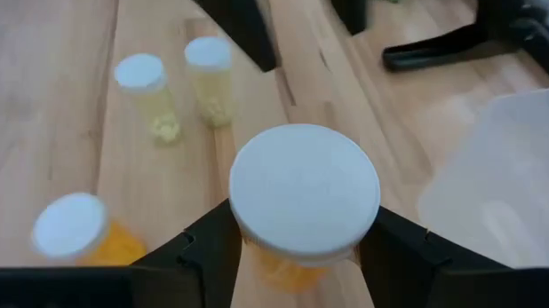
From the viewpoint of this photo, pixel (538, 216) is 19.1 centimetres away.
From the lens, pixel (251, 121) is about 22.0 centimetres away.
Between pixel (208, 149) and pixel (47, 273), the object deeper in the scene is pixel (208, 149).
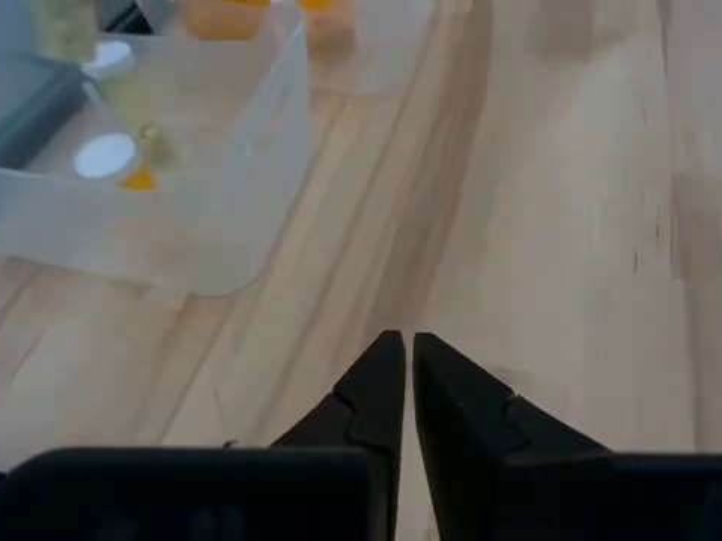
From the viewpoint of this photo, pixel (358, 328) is 22.8 centimetres away.
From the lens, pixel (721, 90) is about 30.5 centimetres away.
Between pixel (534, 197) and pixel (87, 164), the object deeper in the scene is pixel (534, 197).
